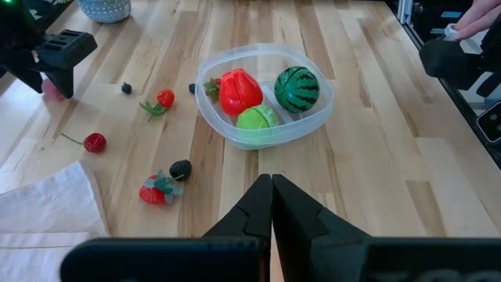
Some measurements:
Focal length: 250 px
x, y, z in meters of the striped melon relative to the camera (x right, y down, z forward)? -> (0.055, -0.073, 0.319)
